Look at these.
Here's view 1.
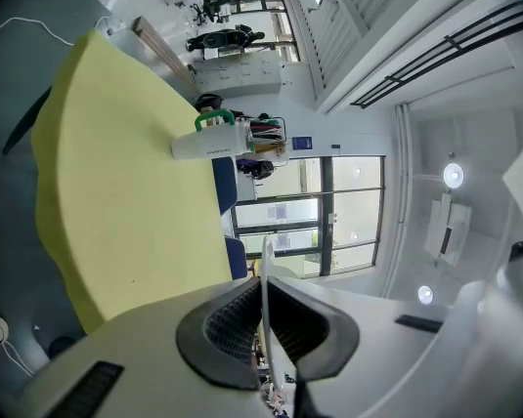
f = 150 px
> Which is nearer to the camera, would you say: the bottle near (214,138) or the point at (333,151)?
The bottle near (214,138).
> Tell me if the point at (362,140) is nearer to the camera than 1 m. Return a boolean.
False
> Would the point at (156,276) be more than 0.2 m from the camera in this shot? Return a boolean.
True
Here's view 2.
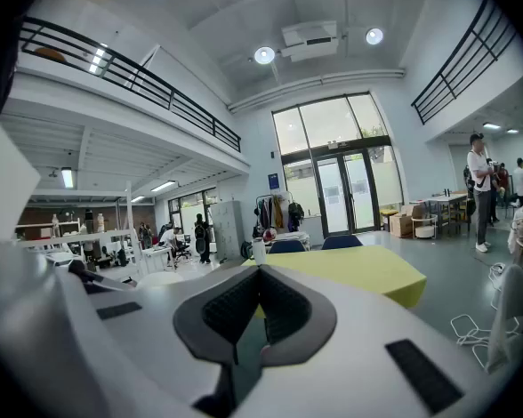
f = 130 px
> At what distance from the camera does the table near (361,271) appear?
0.64 m.
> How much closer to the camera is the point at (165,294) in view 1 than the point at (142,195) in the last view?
3.88 m.
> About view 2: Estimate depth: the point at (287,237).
2.87 m.
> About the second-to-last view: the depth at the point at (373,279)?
4.01 m.
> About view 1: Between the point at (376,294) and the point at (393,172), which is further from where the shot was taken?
The point at (376,294).
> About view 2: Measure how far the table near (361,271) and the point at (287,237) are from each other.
2.24 m.
